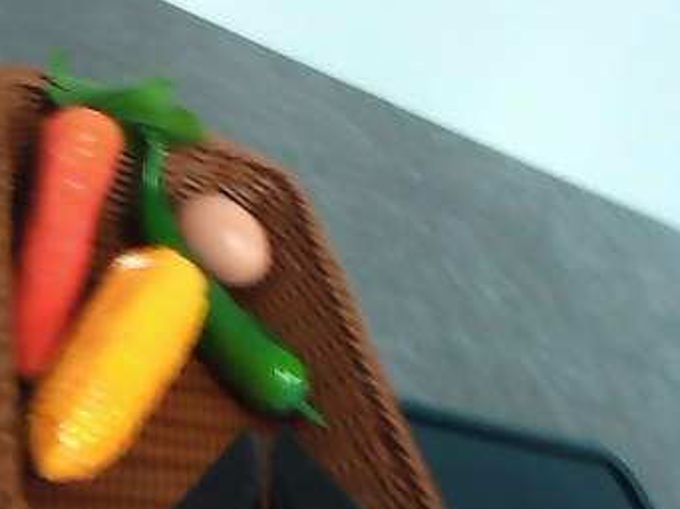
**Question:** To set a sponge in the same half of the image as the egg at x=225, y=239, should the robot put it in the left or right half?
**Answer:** left

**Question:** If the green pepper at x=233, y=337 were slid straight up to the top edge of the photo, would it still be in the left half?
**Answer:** yes

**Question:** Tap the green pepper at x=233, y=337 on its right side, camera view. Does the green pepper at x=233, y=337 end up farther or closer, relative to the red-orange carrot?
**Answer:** closer

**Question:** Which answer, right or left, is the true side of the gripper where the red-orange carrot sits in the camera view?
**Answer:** left

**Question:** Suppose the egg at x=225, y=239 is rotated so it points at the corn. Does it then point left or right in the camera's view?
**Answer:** left

